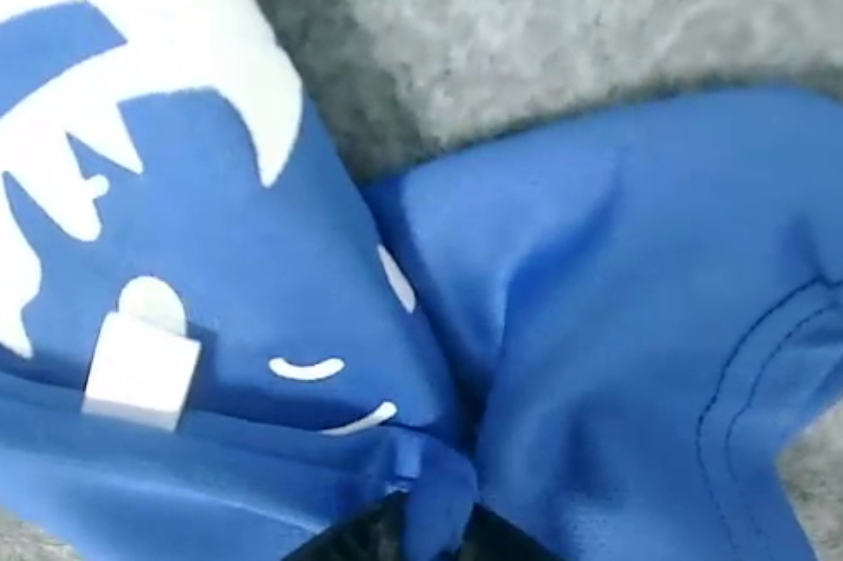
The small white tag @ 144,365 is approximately 15 millimetres in width.
